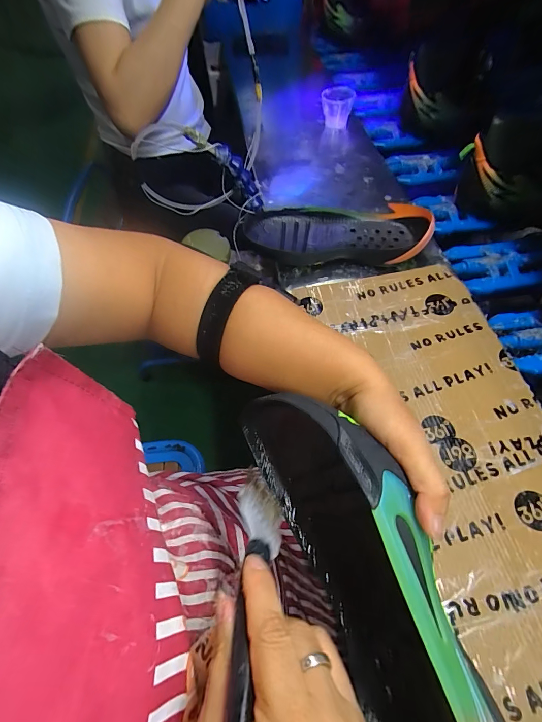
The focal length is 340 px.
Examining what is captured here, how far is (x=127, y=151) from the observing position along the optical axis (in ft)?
2.403

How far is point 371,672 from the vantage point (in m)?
0.220

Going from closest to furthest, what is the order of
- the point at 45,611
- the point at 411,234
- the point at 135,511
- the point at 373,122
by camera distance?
the point at 45,611, the point at 135,511, the point at 411,234, the point at 373,122

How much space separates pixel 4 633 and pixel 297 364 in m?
0.195

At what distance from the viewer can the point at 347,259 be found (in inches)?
19.33

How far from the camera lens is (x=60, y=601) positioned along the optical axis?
12.8 cm

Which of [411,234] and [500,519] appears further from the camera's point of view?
[411,234]

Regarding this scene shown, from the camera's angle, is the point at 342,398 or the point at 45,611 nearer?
the point at 45,611

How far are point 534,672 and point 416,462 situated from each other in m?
0.213

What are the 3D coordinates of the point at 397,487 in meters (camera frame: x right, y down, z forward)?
(0.074, 0.074, 0.197)

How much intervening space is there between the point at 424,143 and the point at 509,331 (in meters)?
0.493

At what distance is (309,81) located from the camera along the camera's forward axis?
2.728 feet

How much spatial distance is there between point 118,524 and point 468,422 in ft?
1.114

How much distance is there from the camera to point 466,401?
14.48 inches

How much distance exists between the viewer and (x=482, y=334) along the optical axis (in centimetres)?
41.7

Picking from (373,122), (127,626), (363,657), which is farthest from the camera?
(373,122)

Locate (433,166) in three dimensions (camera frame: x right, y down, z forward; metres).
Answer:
(0.318, -0.380, 0.682)

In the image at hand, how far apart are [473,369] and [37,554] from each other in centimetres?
41.7

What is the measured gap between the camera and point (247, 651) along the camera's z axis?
15.3cm

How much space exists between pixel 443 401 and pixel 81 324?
0.352 meters

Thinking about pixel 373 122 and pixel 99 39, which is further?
pixel 373 122

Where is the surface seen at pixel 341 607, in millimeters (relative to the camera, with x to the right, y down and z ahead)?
(49, 173, 234)

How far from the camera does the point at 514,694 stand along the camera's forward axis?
0.241 meters
